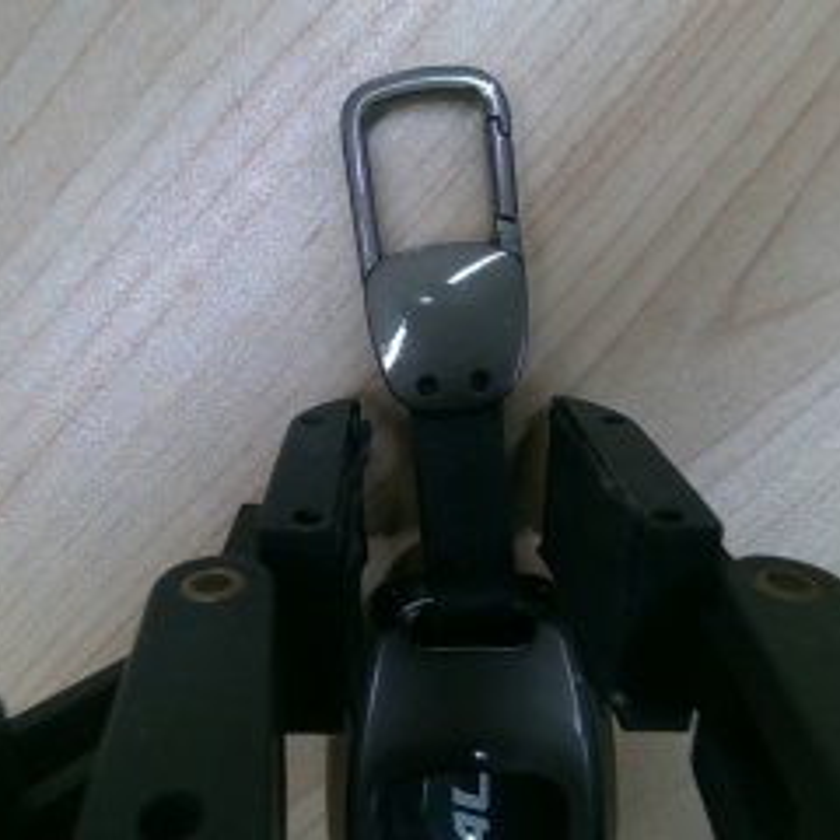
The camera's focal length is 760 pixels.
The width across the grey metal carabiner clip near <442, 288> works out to 2 centimetres.
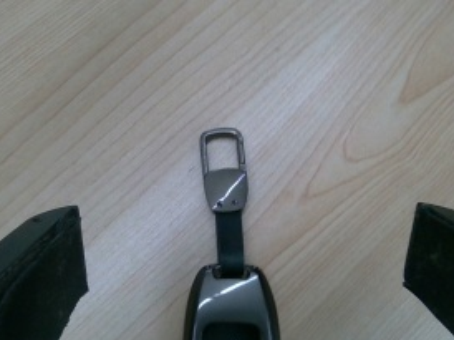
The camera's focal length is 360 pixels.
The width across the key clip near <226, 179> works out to 2 centimetres.
